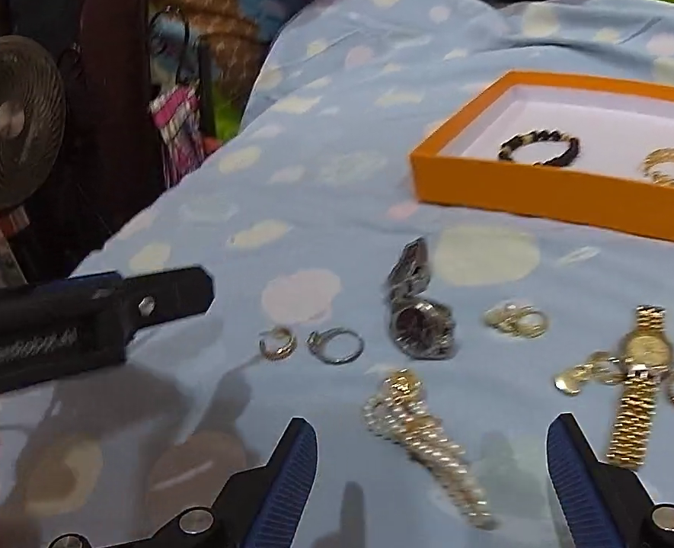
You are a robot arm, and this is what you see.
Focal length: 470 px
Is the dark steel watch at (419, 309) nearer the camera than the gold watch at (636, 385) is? No.
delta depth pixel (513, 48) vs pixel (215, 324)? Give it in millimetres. My estimate is 222 millimeters.
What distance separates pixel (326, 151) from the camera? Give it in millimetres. I'd say 395 millimeters.
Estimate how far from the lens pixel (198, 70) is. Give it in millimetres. Roughly 613 millimeters from the viewpoint.
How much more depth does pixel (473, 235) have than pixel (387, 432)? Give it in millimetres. It's 81 millimeters farther away.
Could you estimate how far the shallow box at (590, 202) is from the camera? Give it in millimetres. Roughly 213 millimeters.
